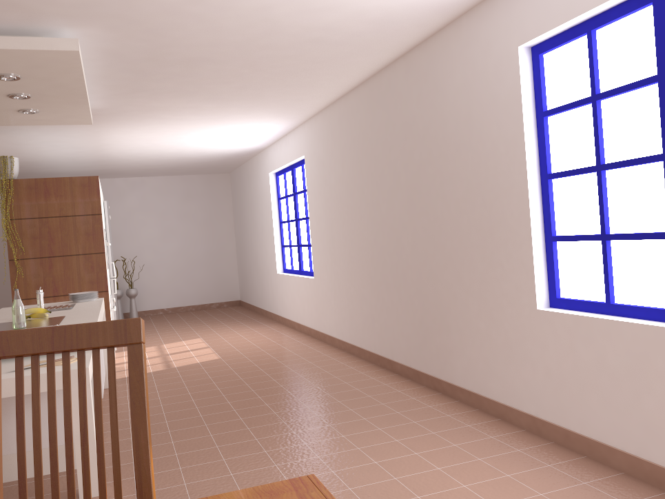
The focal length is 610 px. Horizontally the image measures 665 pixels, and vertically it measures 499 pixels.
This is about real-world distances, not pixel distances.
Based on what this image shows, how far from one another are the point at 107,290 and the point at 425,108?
388 cm

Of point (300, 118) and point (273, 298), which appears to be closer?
point (300, 118)

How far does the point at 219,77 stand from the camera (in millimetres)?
4771

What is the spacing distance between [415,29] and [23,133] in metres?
4.41

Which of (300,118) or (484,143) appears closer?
(484,143)

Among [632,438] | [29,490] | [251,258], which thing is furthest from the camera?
[251,258]

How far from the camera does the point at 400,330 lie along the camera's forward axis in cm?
501

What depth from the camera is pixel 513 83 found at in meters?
3.37

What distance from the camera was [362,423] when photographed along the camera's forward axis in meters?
3.87

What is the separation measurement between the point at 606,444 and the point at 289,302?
5628mm

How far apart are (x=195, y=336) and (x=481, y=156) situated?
5400mm

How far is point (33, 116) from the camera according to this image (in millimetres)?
4973

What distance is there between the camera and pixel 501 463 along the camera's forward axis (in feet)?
10.0

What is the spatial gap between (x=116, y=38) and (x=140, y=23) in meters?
0.29

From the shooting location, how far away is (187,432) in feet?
13.0

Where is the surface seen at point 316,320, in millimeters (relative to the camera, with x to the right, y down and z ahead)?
(-185, 824, 7138)

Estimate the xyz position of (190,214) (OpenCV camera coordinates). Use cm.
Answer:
(-262, -64, 1125)

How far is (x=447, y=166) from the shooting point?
410cm

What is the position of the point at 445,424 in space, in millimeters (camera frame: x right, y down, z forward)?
(688, 1063, 3729)

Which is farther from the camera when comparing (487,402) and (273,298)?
(273,298)

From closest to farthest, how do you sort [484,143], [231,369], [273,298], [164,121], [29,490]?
[29,490], [484,143], [231,369], [164,121], [273,298]

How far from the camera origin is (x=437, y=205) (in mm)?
4266

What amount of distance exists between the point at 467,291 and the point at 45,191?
443cm
